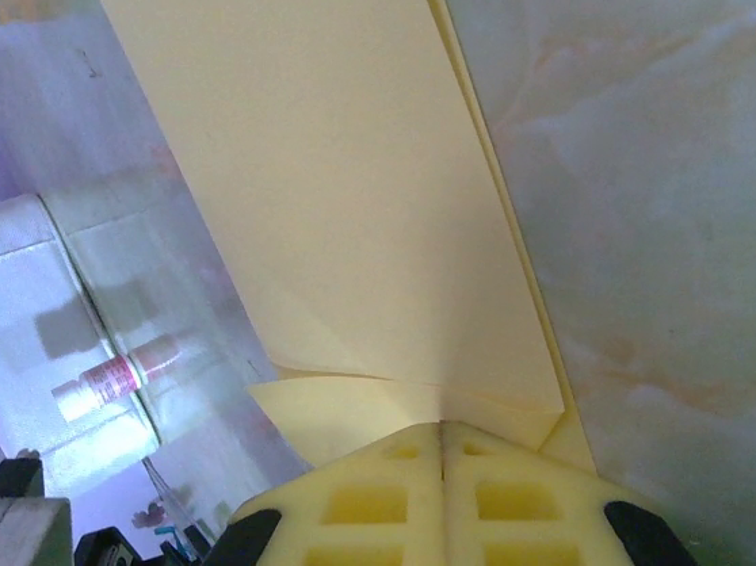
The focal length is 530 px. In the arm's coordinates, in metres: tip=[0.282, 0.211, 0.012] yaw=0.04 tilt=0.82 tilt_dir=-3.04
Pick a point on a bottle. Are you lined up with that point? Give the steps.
Bottle: pixel (111, 381)
Where the gripper would land, going straight down: (452, 440)
Gap right in the image ≈ -0.327 m
Gap up in the image ≈ -0.179 m, ignoring height (the point only appears above the landing spot because of the viewpoint)
Image right, in the arm's axes = (cos(yaw), sin(yaw)) = (cos(0.04), sin(0.04)) = (0.999, 0.040)
Image up, in the arm's axes = (-sin(yaw), cos(yaw)) = (-0.040, 0.999)
Move = gap right × image right + gap up × image up = -0.327 × (0.999, 0.040) + (-0.179) × (-0.040, 0.999) = (-0.320, -0.192) m
New position = tip + move = (0.282, 0.211) + (-0.320, -0.192) = (-0.038, 0.019) m
Distance to move = √((-0.320)² + (-0.192)²) = 0.373 m
Lined up (within 0.02 m)? 0.373 ≥ 0.02, so no
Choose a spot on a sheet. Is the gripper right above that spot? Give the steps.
Sheet: pixel (309, 160)
Where the gripper would land, going straight down: (452, 440)
Gap right in the image ≈ -0.032 m
Gap up in the image ≈ 0.046 m
Image right, in the arm's axes = (cos(yaw), sin(yaw)) = (cos(0.04), sin(0.04)) = (0.999, 0.040)
Image up, in the arm's axes = (-sin(yaw), cos(yaw)) = (-0.040, 0.999)
Move = gap right × image right + gap up × image up = -0.032 × (0.999, 0.040) + 0.046 × (-0.040, 0.999) = (-0.034, 0.045) m
New position = tip + move = (0.282, 0.211) + (-0.034, 0.045) = (0.248, 0.256) m
Distance to move = √((-0.034)² + 0.045²) = 0.056 m
Lined up (within 0.02 m)? 0.056 ≥ 0.02, so no
